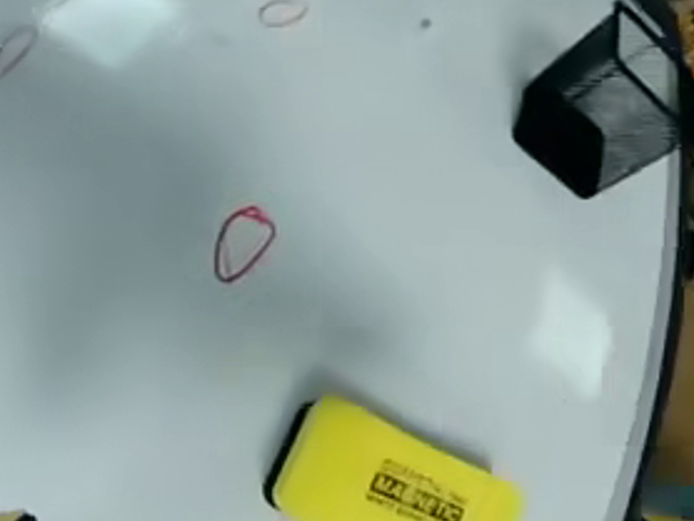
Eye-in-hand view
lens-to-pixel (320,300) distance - 23 centimeters
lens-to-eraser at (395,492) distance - 19 centimeters
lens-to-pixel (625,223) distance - 34 centimeters
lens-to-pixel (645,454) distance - 29 centimeters
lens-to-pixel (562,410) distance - 27 centimeters
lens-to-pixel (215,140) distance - 24 centimeters
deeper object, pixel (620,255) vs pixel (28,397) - pixel (620,255)
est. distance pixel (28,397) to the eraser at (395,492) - 15 centimeters
